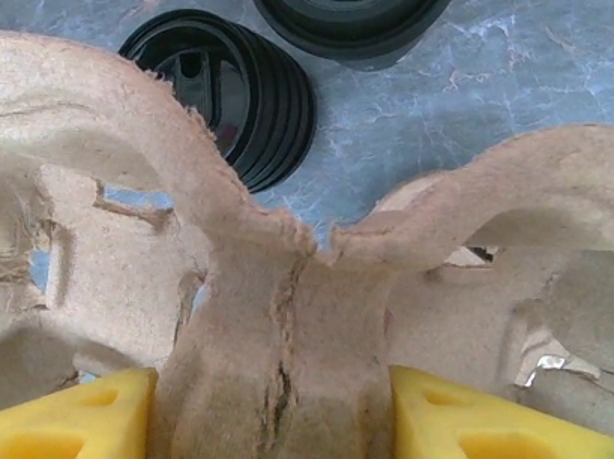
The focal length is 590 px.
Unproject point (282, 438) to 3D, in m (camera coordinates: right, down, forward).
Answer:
(-0.003, 0.027, 0.078)

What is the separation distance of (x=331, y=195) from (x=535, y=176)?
270 millimetres

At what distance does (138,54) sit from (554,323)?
0.794 ft

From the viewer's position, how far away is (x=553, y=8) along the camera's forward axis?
0.32m

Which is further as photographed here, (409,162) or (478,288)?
(409,162)

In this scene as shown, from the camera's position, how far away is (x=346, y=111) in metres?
0.34

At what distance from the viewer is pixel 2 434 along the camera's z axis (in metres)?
0.07

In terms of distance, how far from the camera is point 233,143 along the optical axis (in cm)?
27.3

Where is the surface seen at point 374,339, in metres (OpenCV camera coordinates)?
(0.009, 0.015, 0.081)

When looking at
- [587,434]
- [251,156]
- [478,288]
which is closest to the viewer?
[587,434]

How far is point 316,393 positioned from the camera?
76 mm

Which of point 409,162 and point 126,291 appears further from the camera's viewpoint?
point 409,162

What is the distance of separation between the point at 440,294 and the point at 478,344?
0.01 meters

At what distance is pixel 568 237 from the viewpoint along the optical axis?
0.09m

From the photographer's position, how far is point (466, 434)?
7.4 centimetres

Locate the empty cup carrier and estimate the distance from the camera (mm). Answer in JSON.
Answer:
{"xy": [234, 210], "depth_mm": 76}

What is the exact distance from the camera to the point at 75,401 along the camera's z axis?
7.8 cm

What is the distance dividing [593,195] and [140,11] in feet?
1.12
